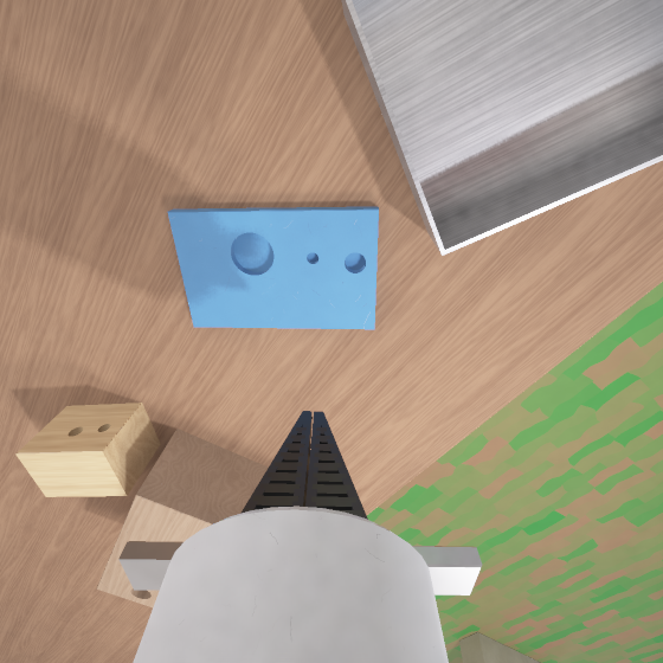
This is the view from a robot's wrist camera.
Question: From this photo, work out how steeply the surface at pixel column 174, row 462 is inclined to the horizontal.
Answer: About 90°

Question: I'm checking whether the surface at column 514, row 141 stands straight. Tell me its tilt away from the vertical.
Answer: About 90°

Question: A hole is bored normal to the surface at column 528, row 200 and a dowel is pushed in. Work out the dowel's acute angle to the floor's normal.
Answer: About 90°

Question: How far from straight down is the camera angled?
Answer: About 29°

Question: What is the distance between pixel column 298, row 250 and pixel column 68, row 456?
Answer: About 21 cm

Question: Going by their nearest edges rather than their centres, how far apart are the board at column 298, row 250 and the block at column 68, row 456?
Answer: About 9 cm

